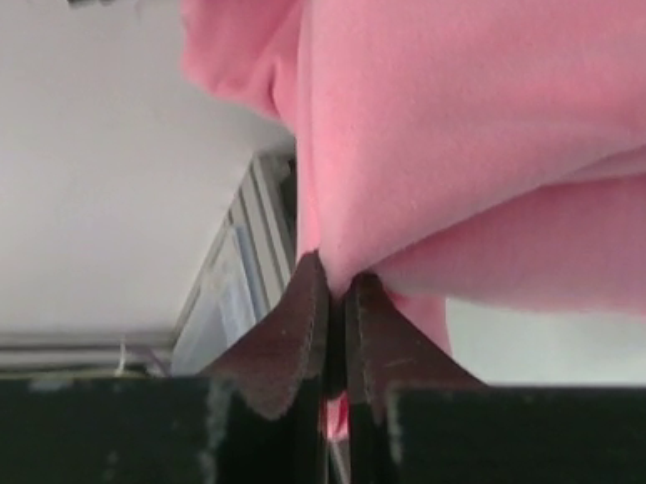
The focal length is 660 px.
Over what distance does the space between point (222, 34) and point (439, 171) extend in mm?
145

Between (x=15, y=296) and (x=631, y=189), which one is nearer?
(x=631, y=189)

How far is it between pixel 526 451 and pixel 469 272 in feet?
0.406

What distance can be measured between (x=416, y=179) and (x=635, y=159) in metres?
0.055

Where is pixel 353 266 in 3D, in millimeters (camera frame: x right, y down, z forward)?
(6, 5, 127)

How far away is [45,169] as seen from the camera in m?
0.519

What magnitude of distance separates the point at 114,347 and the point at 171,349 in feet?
0.209

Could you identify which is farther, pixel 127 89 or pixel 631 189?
pixel 127 89

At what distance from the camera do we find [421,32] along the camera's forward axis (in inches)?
5.65

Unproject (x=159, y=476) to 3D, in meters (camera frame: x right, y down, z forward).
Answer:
(-0.008, 0.011, 0.031)

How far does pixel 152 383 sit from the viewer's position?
0.034m

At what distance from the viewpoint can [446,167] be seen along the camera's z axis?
0.434 ft

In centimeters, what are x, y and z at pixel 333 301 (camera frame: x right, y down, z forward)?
(0.2, 1.1, 12.5)

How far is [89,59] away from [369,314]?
40.6 cm

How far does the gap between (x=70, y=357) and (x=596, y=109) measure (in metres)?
0.685

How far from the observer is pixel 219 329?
61.0 cm

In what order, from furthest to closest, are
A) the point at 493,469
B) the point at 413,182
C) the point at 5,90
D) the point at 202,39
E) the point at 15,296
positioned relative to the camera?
1. the point at 15,296
2. the point at 5,90
3. the point at 202,39
4. the point at 413,182
5. the point at 493,469

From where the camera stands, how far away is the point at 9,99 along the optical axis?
0.456 metres

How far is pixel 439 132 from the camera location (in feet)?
0.441

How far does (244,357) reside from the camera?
85 millimetres

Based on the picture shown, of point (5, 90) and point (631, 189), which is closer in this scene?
point (631, 189)

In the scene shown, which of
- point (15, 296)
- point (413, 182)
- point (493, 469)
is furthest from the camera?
point (15, 296)

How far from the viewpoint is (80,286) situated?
657mm
